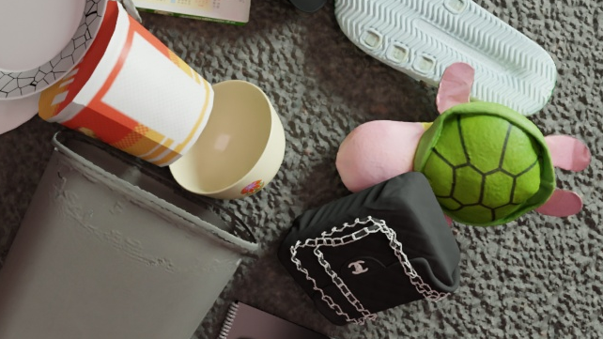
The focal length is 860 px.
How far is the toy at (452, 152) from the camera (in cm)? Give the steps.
Opposite edges: (344, 138), (581, 209)
True size: about 24.2 cm
Size in the image = sqrt((581 - 344)^2 + (209 - 138)^2) = 247 px
Depth = focal length * true size / size in the image = 860 * 24.2 / 247 = 84.3 cm
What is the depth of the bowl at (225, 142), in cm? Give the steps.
Opposite edges: (257, 86), (198, 195)
True size: about 12.0 cm
Size in the image = sqrt((257 - 198)^2 + (195 - 86)^2) = 124 px
Depth = focal length * true size / size in the image = 860 * 12.0 / 124 = 83.2 cm
